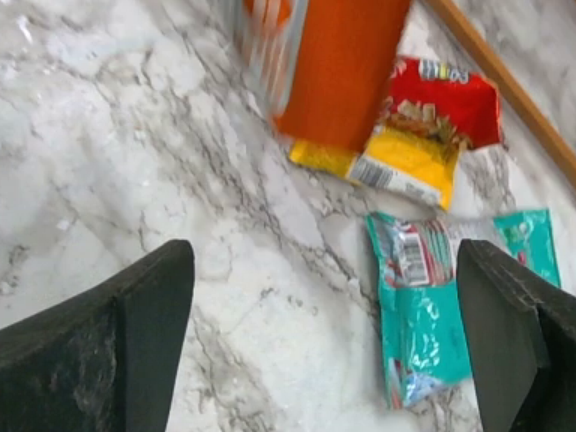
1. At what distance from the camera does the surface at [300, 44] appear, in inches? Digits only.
4.5
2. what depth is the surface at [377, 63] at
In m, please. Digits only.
0.114
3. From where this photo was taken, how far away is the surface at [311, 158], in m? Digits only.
0.422
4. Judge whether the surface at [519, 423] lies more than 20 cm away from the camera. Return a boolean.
False
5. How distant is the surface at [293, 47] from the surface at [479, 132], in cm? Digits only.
31.4
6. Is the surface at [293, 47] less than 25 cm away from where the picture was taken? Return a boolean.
True
